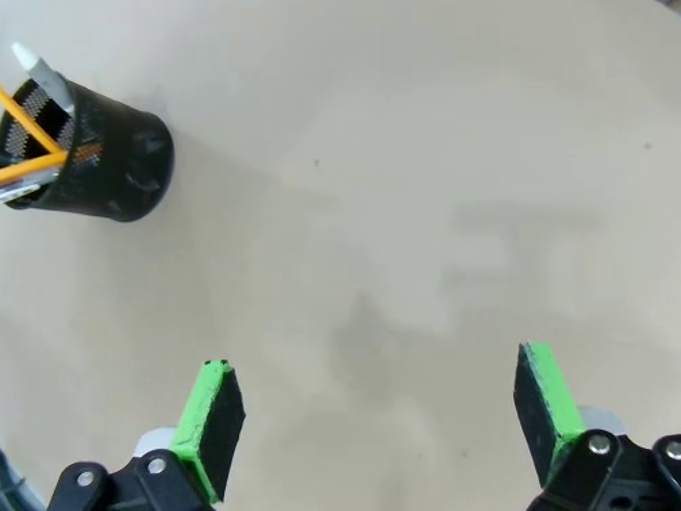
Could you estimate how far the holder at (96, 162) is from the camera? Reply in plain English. The depth is 25.6 centimetres.
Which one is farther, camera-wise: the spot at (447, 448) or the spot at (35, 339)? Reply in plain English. The spot at (35, 339) sits farther back.
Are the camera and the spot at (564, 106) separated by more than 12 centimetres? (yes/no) Yes
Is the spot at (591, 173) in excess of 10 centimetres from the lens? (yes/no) Yes
